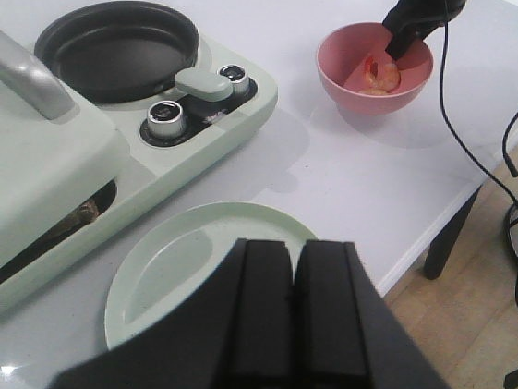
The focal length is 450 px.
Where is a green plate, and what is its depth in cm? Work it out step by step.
Pixel: (181, 250)
Opposite edges: (107, 298), (290, 216)
Span in pixels = sqrt((290 - 107)^2 + (298 - 216)^2) = 201 px
Real span ≈ 16.3 cm
Distance = focal length * real span / span in pixels = 450 * 16.3 / 201 = 36.5 cm
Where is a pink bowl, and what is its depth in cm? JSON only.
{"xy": [345, 47], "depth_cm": 55.1}
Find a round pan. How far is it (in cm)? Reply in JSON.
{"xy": [117, 51], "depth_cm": 51.2}
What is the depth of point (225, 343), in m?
0.074
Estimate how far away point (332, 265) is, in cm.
10.2
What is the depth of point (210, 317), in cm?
8.0
